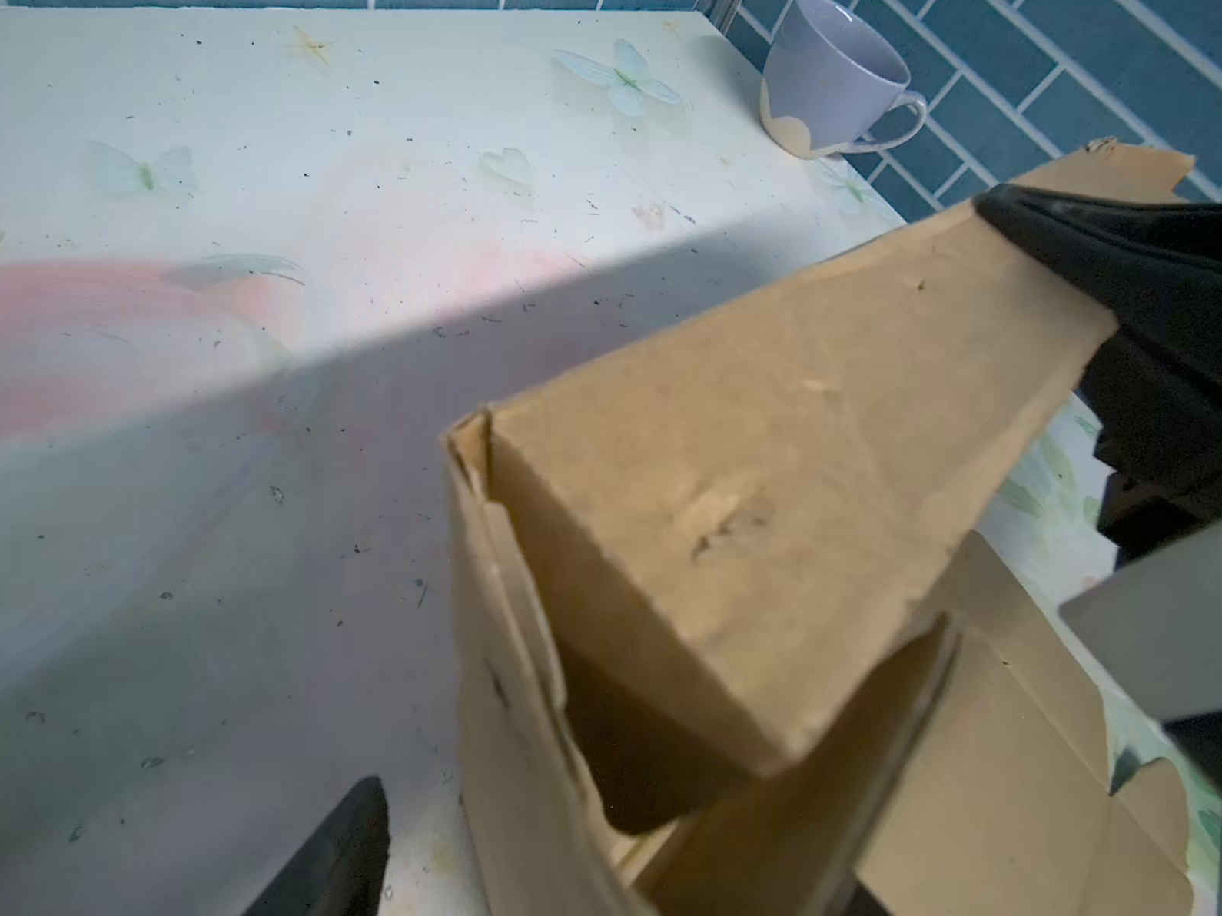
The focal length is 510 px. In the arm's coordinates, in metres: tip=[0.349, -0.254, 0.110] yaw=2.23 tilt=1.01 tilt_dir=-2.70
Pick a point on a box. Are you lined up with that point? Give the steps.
Box: at (716, 507)
Where the gripper would land if it went straight down: (454, 804)
Error right in the image ≈ 0.003 m
Error up in the image ≈ 0.029 m
Image right, in the arm's axes = (cos(yaw), sin(yaw)) = (cos(2.23), sin(2.23)) = (-0.612, 0.790)
Image up, in the arm's axes = (-sin(yaw), cos(yaw)) = (-0.790, -0.612)
Move = error right × image right + error up × image up = 0.003 × (-0.612, 0.790) + 0.029 × (-0.790, -0.612) = (-0.025, -0.015) m
Target = tip + move = (0.349, -0.254) + (-0.025, -0.015) = (0.324, -0.269) m
Distance to move = √((-0.025)² + (-0.015)²) = 0.029 m
Lined up (within 0.02 m)? 0.029 ≥ 0.02, so no
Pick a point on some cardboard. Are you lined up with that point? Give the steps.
Cardboard: at (1003, 831)
Where the gripper would land if it went straight down: (454, 804)
Error right in the image ≈ 0.252 m
Error up in the image ≈ -0.013 m
Image right, in the arm's axes = (cos(yaw), sin(yaw)) = (cos(2.23), sin(2.23)) = (-0.612, 0.790)
Image up, in the arm's axes = (-sin(yaw), cos(yaw)) = (-0.790, -0.612)
Move = error right × image right + error up × image up = 0.252 × (-0.612, 0.790) + (-0.013) × (-0.790, -0.612) = (-0.144, 0.207) m
Target = tip + move = (0.349, -0.254) + (-0.144, 0.207) = (0.205, -0.047) m
Distance to move = √((-0.144)² + 0.207²) = 0.252 m
Lined up (within 0.02 m)? 0.252 ≥ 0.02, so no
